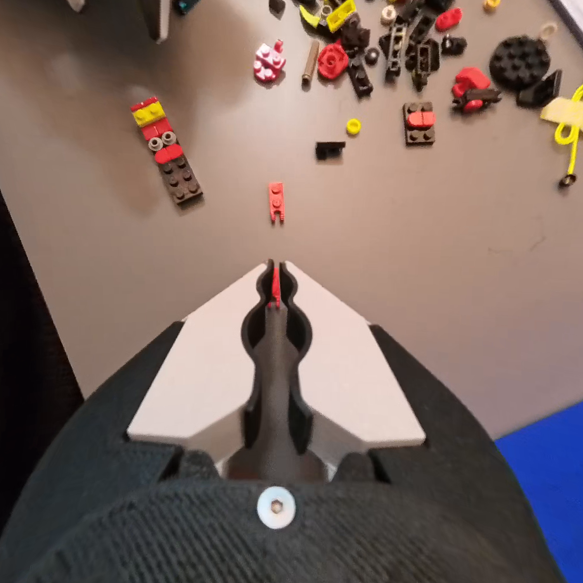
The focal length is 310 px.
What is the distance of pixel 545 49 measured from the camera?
0.621ft

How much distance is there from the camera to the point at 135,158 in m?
0.177

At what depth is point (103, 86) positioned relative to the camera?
0.179m

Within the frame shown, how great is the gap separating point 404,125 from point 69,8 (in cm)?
21.3

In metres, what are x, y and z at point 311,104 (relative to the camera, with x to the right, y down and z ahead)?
(0.011, -0.110, 0.186)

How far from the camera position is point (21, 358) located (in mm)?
167

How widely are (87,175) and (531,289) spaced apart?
0.263 m

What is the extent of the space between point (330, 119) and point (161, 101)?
10.0 cm

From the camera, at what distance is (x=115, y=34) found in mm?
182

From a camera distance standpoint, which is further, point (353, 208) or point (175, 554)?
point (353, 208)

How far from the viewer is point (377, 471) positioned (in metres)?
0.060

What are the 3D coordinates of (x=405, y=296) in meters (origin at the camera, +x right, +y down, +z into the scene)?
(0.064, 0.003, 0.180)

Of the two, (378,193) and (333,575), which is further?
(378,193)

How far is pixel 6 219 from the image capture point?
17.4 cm

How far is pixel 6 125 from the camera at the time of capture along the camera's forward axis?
174 mm

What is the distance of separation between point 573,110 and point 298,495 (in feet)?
0.836

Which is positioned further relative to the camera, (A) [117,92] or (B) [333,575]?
(A) [117,92]

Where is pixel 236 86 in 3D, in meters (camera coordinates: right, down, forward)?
(-0.033, -0.121, 0.184)

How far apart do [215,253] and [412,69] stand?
0.161m

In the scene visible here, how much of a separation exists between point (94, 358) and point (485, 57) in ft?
0.946

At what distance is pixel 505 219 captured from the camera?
0.613 ft
